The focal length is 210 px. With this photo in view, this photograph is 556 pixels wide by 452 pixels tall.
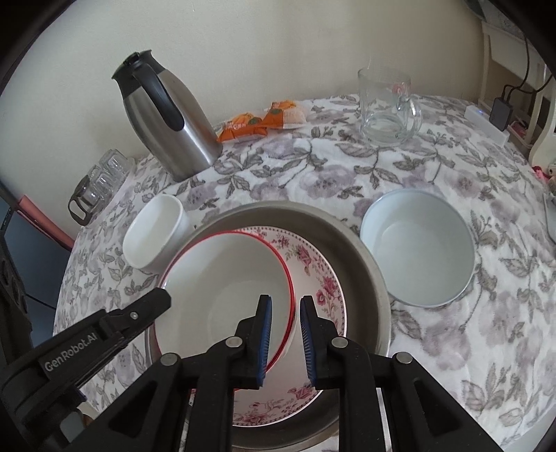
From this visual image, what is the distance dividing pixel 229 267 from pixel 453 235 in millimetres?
209

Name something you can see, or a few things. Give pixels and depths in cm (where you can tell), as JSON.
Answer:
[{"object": "steel thermos jug", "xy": [167, 115], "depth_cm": 22.5}, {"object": "glass mug", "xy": [386, 104]}, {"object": "pale round bowl", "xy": [417, 247], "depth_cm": 18.2}, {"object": "white square bowl", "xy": [153, 233], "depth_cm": 29.6}, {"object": "round metal basin", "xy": [365, 250], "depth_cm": 15.5}, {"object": "pink floral plate", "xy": [313, 264], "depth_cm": 17.6}]

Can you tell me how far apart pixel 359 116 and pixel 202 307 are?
0.399m

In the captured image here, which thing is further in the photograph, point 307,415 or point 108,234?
point 108,234

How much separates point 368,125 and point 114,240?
54.9cm

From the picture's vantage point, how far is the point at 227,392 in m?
0.052

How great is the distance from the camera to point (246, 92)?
0.420 metres

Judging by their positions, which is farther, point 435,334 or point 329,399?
point 435,334

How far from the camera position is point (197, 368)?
0.065 metres

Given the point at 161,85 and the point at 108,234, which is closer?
the point at 161,85

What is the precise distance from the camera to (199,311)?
0.157 m

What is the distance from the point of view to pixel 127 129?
0.457 meters

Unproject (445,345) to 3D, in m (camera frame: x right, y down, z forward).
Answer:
(0.160, 0.098, 0.145)

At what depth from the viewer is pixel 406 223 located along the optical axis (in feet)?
0.620

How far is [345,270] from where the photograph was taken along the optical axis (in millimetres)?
158

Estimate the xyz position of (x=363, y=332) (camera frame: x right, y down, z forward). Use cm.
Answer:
(5.6, 6.0, 13.0)

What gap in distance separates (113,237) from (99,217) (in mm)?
159

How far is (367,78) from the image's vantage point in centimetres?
20.8
